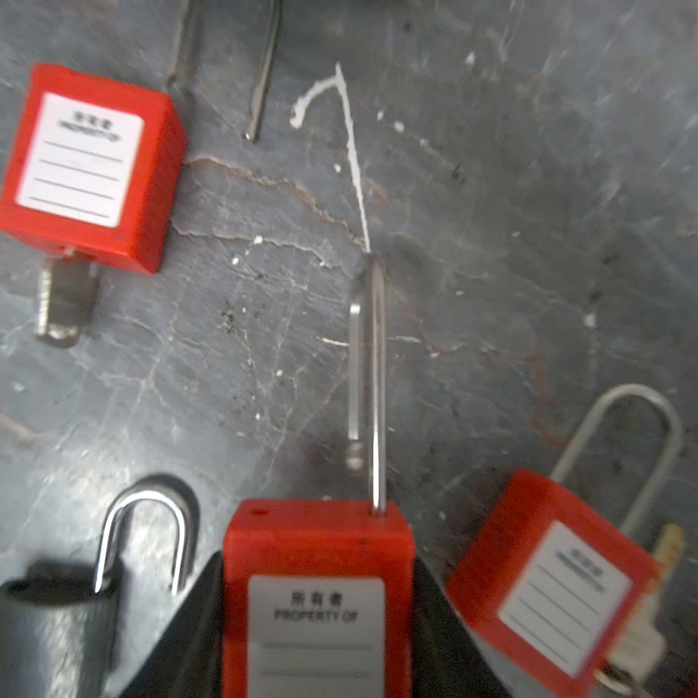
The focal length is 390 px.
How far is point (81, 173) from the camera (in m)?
0.11
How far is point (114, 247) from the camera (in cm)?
10.7
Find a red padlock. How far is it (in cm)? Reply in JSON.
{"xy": [551, 575], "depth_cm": 10.9}
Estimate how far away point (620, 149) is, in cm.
13.7
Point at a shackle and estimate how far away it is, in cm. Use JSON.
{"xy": [625, 391], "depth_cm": 13.3}
